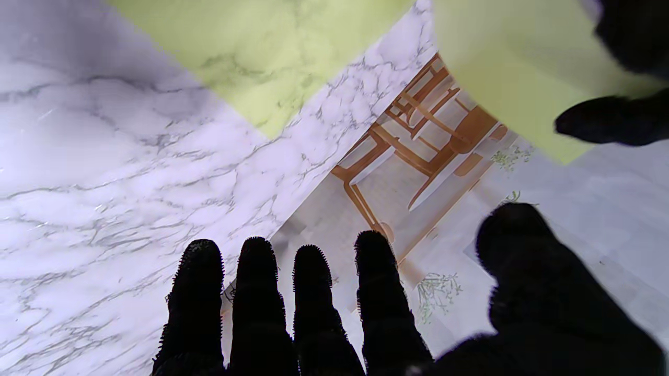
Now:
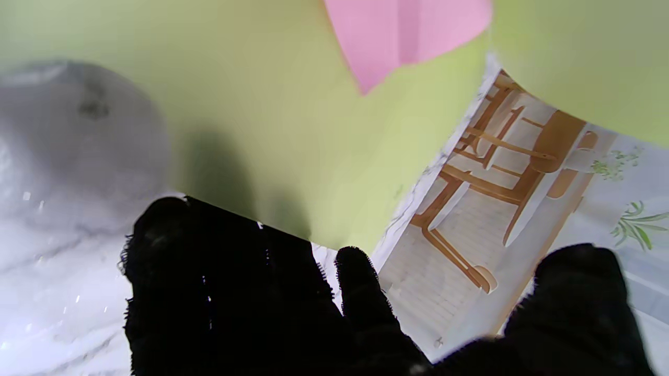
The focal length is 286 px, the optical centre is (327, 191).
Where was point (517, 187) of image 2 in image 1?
[433, 160]
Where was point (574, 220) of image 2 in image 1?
[467, 197]
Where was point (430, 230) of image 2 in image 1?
[351, 184]
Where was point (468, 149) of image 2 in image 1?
[402, 117]
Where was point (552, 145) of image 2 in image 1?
[471, 130]
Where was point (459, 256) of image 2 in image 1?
[370, 211]
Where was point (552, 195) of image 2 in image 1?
[458, 173]
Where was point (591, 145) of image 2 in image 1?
[500, 137]
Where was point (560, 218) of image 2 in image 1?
[458, 193]
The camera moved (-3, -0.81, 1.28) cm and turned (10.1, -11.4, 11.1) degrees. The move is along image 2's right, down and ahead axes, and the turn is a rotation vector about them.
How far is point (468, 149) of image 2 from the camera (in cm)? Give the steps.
Match in image 1: (402, 117)
Lens distortion: small
With the camera's turn undone = (402, 117) rotated by (-10.1, 11.4, -11.1) degrees = (451, 147)
Shift in x = 451 - 468 = -17 px
Pixels from centre = 451 - 327 = 124 px
Depth = (focal length × move right - pixels from centre × move ahead) / shift = (286 × (-3) - 124 × 1.28) / (-17) = (-858 - 158.72) / (-17) = -1016.72 / (-17) = 59.8 cm
